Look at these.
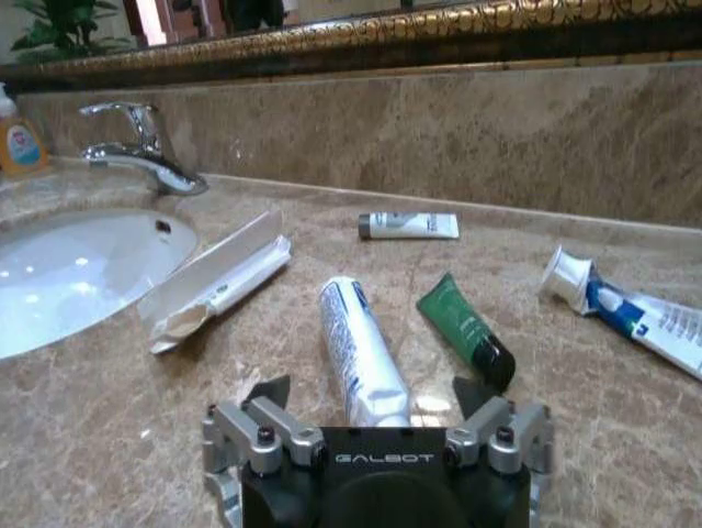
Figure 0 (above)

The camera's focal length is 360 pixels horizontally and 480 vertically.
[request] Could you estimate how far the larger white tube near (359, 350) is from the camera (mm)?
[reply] about 231 mm
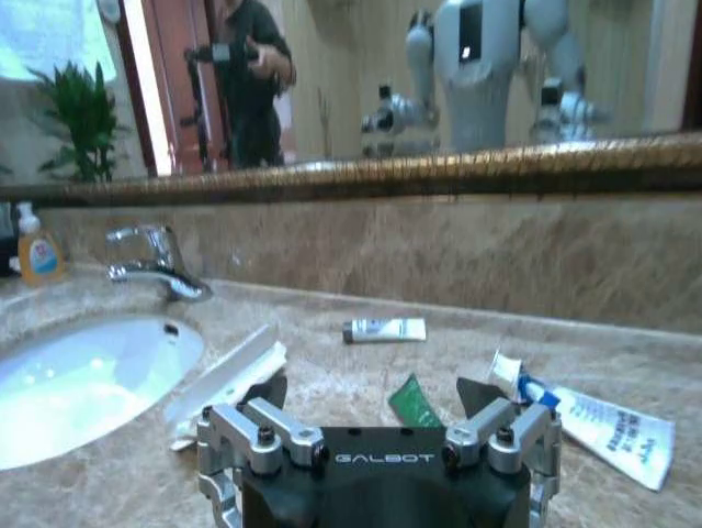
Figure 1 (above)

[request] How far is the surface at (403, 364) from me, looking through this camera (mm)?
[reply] about 450 mm
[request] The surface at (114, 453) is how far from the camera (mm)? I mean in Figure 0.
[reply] about 234 mm
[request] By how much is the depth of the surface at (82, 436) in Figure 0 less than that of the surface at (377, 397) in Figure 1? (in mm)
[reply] 158 mm
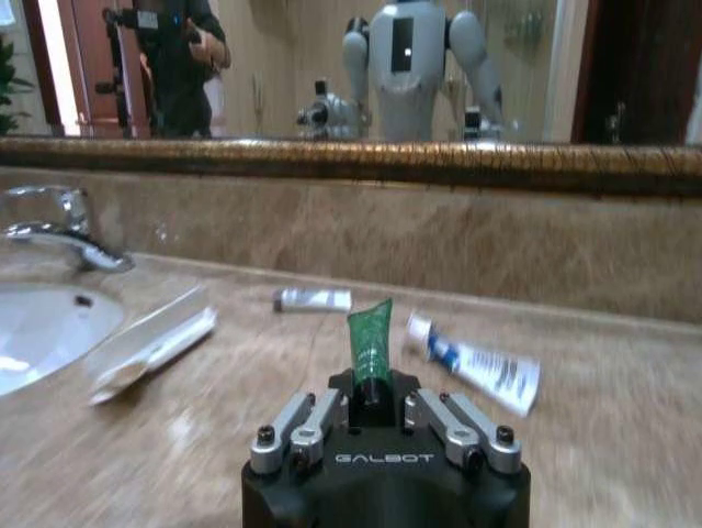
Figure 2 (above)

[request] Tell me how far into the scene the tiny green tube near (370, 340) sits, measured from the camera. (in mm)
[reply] about 208 mm
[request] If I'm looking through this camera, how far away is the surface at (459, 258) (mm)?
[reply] about 514 mm
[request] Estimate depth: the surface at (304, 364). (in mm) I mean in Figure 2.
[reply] about 418 mm
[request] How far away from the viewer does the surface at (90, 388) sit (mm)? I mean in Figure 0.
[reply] about 284 mm
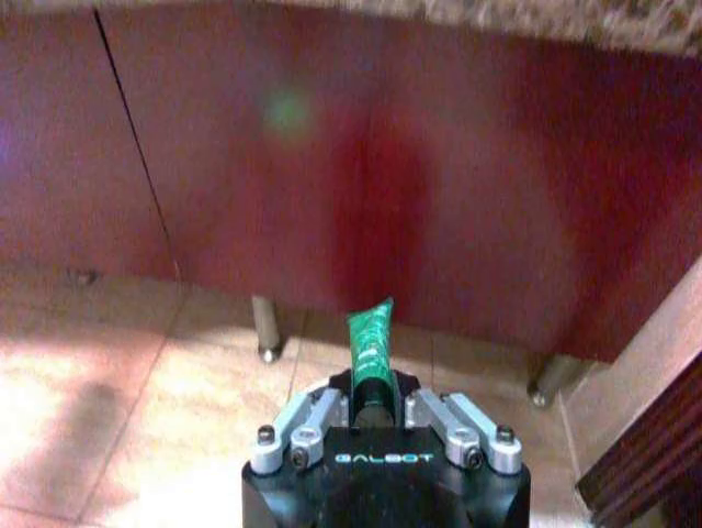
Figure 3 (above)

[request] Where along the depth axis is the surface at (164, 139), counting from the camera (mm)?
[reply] about 487 mm
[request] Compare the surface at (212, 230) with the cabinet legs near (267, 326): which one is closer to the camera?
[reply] the surface at (212, 230)
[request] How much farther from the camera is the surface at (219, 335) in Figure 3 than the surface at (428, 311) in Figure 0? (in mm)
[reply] 523 mm
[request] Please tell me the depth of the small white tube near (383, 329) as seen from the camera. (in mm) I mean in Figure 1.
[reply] about 498 mm
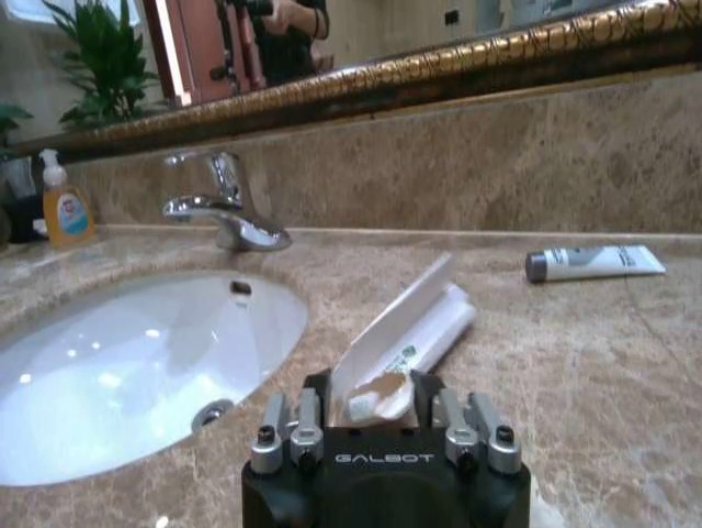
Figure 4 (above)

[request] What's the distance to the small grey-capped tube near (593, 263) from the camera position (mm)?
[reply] about 329 mm
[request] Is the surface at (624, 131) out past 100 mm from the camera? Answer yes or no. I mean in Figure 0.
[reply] yes
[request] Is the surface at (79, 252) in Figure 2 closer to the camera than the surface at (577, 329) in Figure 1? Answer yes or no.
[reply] no
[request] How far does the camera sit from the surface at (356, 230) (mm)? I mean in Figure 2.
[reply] about 553 mm
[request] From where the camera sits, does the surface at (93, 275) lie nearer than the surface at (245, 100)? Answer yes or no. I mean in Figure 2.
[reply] yes
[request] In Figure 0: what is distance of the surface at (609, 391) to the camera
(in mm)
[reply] about 225 mm
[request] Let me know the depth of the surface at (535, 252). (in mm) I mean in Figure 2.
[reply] about 474 mm
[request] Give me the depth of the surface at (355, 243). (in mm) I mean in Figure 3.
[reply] about 545 mm
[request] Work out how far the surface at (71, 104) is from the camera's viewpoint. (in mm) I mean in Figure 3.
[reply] about 477 mm
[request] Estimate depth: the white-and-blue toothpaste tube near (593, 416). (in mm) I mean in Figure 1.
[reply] about 322 mm
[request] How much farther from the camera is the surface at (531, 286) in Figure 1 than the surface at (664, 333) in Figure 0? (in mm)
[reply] 236 mm
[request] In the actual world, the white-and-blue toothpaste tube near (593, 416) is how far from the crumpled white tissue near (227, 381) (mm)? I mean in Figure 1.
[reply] about 380 mm
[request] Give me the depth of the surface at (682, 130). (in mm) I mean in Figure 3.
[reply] about 400 mm
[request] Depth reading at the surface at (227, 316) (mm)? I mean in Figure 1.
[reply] about 641 mm
